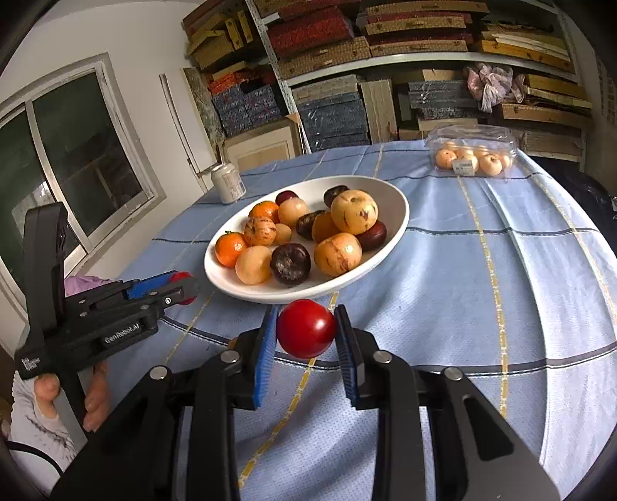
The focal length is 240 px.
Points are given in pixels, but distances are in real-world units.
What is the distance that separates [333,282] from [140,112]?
161.4 cm

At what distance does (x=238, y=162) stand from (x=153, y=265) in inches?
50.63

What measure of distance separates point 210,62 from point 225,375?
1907mm

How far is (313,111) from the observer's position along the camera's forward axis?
1236mm

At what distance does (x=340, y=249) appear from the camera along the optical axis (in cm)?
19.9

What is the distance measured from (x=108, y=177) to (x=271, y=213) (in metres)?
1.42

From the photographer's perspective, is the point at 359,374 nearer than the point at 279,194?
Yes

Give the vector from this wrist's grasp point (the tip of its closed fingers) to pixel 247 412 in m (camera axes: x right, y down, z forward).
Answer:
(-0.046, 0.088, 0.022)

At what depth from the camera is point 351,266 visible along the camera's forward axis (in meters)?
0.20

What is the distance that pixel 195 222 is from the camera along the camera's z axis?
19.93 inches

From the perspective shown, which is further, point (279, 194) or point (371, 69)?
point (371, 69)

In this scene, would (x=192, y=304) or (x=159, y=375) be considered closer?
(x=159, y=375)

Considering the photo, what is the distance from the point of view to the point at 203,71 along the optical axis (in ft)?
4.17

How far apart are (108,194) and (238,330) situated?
1466 millimetres

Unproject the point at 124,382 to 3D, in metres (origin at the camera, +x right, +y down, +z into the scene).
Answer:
(-0.221, 0.158, 0.195)

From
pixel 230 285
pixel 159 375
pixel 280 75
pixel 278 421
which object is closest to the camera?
pixel 159 375

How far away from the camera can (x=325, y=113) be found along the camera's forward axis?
1.22m

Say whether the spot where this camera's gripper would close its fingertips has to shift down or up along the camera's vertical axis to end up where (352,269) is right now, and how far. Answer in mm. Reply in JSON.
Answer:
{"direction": "up", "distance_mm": 23}

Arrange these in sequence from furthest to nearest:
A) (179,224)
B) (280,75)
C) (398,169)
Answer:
(280,75) → (179,224) → (398,169)

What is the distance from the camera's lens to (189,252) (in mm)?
399

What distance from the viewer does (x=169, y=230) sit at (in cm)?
51.6

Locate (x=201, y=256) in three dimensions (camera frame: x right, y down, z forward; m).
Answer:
(-0.174, 0.005, 0.373)

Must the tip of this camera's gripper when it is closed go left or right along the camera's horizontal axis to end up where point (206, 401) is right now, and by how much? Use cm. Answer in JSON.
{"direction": "left", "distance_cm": 3.0}

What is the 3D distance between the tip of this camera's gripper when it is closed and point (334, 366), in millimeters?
65

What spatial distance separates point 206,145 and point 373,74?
1.22 metres

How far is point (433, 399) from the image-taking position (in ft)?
0.20

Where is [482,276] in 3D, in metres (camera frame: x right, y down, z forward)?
(0.167, 0.022, 0.176)
